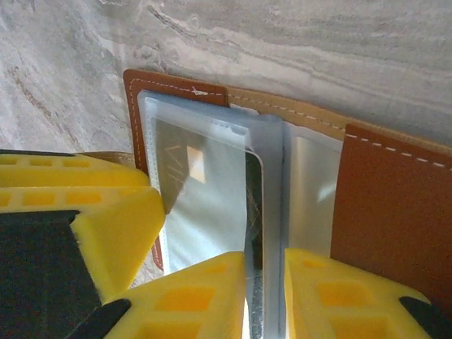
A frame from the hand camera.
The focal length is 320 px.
Input: Relative to the hand, does the VIP card at x=199, y=184 fall on the left or right?
Output: left
Input: In the approach direction, what's the distance between the fingertips and the VIP card at x=199, y=184 (mm)?
Output: about 20 mm
Input: What's the lateral misalignment of the dark credit card at x=254, y=209 relative to the jaws (mm)?
Output: left 3 mm
Input: Is the VIP card at x=199, y=184 higher or lower than the gripper's aim point in the wrist camera, and by what distance (mm)?
Output: up 15 mm
